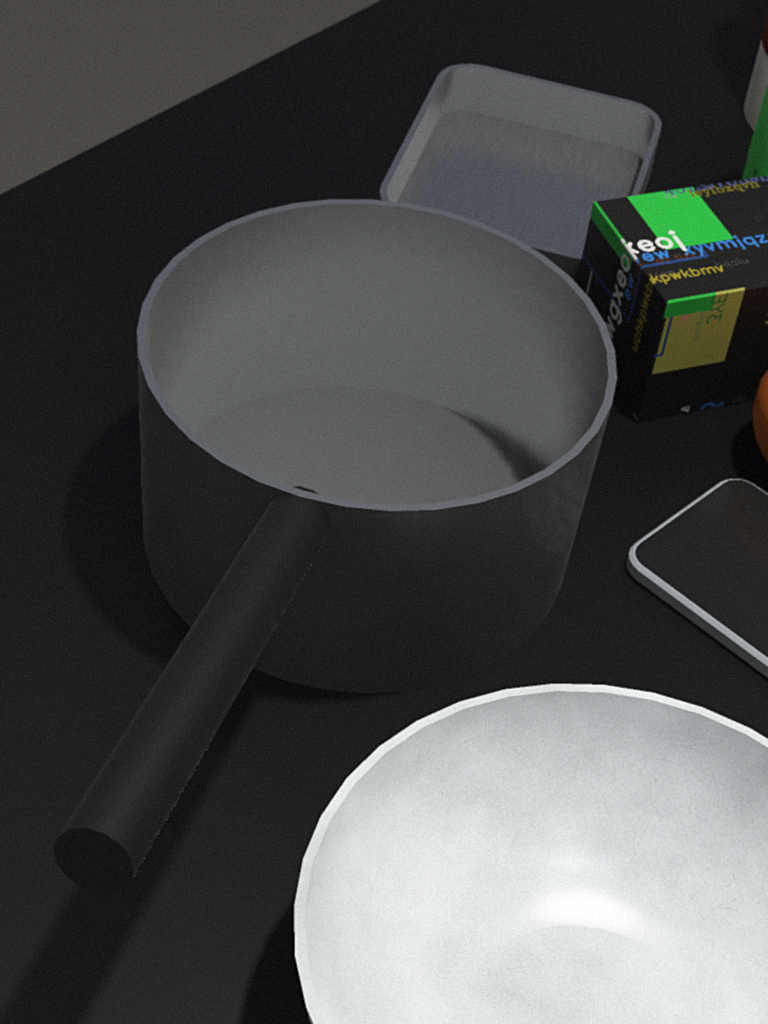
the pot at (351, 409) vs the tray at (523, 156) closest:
The pot.
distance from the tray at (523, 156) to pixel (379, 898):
450 millimetres.
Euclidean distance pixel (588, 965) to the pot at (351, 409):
269 millimetres.
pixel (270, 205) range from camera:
880 millimetres.
